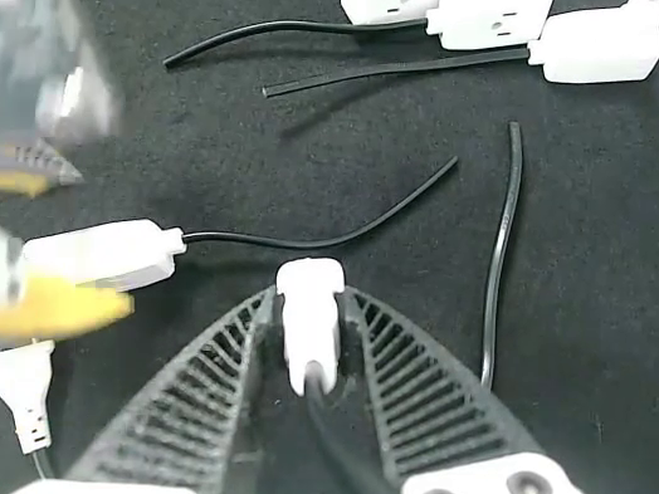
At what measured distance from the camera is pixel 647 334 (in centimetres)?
22.6

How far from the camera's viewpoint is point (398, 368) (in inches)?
4.11

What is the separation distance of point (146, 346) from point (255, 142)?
100 mm

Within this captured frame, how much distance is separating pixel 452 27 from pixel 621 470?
0.200 meters

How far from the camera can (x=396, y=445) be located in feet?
0.285

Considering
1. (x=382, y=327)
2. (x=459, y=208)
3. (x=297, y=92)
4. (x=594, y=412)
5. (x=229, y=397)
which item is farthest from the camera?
(x=297, y=92)

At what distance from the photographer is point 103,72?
27.8 centimetres

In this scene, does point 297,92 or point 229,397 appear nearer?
point 229,397

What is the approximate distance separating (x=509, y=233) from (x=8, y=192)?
0.220m

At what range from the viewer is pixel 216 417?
9.3 cm

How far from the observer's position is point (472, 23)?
0.262m

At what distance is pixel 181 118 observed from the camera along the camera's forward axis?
26.8cm

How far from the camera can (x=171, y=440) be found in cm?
8.9

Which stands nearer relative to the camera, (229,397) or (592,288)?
(229,397)

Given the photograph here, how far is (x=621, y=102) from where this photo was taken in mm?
264

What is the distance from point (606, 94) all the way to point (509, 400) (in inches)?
5.99

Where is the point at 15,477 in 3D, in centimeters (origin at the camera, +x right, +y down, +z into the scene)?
(-11.5, 8.4, 21.7)

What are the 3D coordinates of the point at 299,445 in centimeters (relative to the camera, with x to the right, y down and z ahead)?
(-1.1, 7.2, 21.2)

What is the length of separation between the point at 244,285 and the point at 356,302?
11.7 centimetres

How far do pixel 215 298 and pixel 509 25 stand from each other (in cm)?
18.4

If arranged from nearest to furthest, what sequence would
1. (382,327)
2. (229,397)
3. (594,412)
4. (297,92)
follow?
(229,397) < (382,327) < (594,412) < (297,92)

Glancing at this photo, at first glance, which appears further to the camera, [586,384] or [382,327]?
[586,384]

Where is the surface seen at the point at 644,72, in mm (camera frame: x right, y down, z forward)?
(147, -82, 260)
